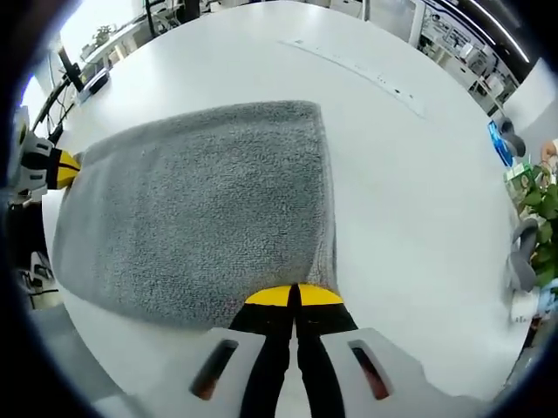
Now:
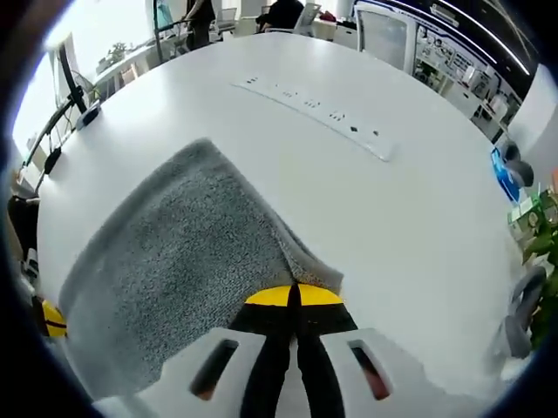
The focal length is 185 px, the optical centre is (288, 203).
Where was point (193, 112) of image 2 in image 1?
[254, 61]
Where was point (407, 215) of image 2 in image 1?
[443, 156]
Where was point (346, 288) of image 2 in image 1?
[424, 199]
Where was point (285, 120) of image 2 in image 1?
[347, 77]
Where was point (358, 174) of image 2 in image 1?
[410, 123]
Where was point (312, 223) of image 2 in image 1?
[395, 152]
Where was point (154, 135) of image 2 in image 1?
[215, 79]
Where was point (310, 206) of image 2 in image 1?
[390, 141]
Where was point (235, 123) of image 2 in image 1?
[306, 73]
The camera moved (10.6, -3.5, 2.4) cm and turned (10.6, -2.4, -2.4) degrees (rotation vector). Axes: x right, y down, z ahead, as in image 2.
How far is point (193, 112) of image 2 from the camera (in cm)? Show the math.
Same point in image 1: (254, 61)
Lens distortion: too large to triangulate
Depth ≈ 22.0 cm
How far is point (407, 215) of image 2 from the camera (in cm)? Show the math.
Same point in image 1: (443, 156)
Lens distortion: too large to triangulate
Depth ≈ 16.1 cm
